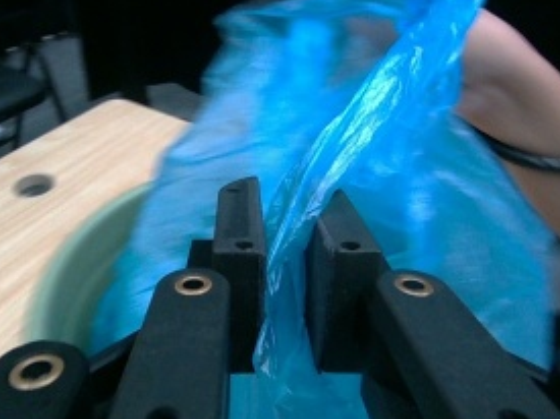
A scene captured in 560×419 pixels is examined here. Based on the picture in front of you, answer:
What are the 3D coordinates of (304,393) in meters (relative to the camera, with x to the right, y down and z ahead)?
(0.005, 0.040, 0.097)

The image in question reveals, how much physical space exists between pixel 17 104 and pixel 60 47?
143.8cm

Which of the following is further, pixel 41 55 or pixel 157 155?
pixel 41 55

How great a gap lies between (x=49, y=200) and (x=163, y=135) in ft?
0.678

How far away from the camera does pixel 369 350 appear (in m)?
0.078

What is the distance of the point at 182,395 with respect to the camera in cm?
5.0

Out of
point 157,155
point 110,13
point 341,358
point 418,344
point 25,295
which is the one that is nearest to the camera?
point 418,344

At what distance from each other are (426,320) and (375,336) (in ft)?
0.039

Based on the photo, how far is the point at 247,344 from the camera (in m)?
0.080

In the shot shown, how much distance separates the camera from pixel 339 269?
7.8 centimetres

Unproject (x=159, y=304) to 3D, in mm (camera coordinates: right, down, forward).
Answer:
(-18, 14, 65)

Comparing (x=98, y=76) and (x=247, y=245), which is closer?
(x=247, y=245)

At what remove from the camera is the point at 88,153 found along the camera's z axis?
607 mm

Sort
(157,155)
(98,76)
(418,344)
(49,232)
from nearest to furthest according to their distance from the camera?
(418,344) → (49,232) → (157,155) → (98,76)

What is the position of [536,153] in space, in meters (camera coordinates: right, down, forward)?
(0.161, -0.036, 0.294)

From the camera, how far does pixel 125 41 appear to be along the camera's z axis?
136.5 centimetres

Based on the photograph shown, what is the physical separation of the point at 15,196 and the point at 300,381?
54.3 centimetres

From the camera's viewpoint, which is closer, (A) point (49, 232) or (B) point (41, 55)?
(A) point (49, 232)

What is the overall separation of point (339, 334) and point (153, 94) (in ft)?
5.129

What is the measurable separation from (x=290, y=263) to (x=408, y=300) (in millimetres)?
29

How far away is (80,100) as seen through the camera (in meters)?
1.826

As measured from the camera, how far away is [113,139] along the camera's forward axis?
641 millimetres

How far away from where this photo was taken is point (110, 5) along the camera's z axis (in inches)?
54.24
